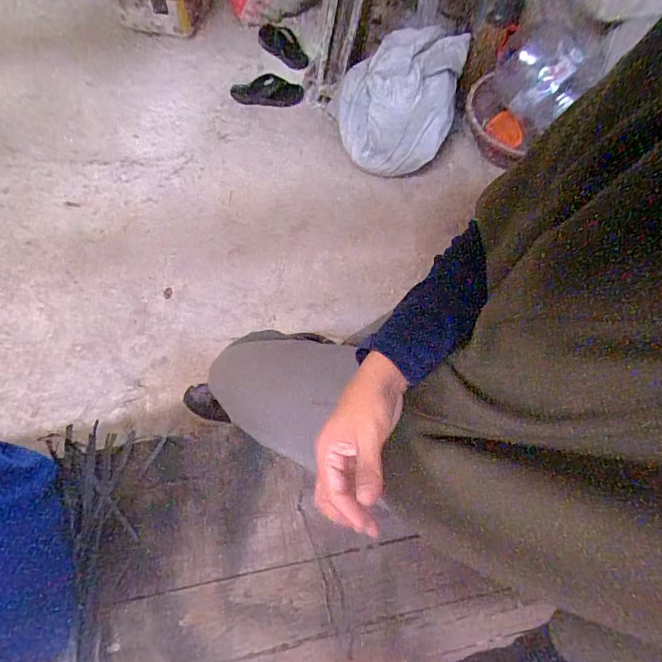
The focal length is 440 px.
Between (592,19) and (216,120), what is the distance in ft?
4.025

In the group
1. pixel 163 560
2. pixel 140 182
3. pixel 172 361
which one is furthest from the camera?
pixel 140 182

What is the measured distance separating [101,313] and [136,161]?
607 mm

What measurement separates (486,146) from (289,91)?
79.5 centimetres

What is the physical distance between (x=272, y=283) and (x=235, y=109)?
75.9cm

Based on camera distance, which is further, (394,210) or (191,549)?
(394,210)

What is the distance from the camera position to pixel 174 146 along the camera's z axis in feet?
5.090

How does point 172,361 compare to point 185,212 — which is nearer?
point 172,361

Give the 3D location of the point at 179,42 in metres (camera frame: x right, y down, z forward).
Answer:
(-0.649, -1.238, 1.876)

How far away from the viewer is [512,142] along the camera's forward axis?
1.474 m

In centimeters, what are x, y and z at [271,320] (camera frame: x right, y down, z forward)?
(-17.1, -3.0, 125.8)

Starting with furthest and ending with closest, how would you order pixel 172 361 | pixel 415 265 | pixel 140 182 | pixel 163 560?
pixel 140 182
pixel 415 265
pixel 172 361
pixel 163 560

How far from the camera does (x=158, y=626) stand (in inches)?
19.54

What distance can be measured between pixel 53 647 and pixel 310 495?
1.047 ft

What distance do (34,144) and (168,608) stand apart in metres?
1.693

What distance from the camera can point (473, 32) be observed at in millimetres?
1521

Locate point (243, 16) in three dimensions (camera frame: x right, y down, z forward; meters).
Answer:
(-0.367, -1.314, 1.829)

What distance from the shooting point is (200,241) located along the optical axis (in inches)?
53.33

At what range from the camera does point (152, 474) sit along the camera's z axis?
0.564 metres

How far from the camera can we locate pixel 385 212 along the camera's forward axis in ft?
4.755

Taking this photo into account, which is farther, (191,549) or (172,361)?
(172,361)

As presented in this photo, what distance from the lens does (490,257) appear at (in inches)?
16.01

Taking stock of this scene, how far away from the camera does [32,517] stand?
50.4 cm
